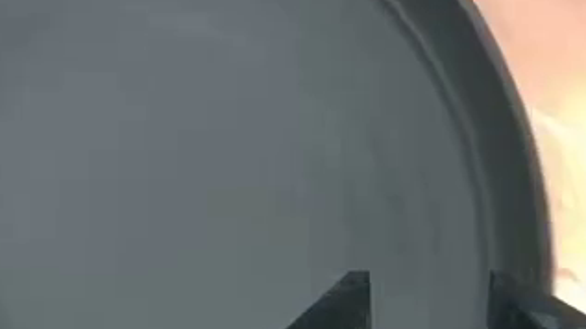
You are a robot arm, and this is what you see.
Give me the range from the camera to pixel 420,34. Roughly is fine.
I'd estimate 6 inches.
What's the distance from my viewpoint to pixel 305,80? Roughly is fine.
I'd say 7 inches.
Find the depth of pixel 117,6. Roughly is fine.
I'd estimate 8 inches.
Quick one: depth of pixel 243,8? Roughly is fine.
Roughly 7 inches.
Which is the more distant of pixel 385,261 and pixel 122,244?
pixel 122,244
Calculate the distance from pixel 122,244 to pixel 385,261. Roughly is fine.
roughly 4 inches
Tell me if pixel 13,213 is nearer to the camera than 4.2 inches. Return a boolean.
false
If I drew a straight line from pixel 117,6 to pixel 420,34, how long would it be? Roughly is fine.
Roughly 4 inches in a straight line.
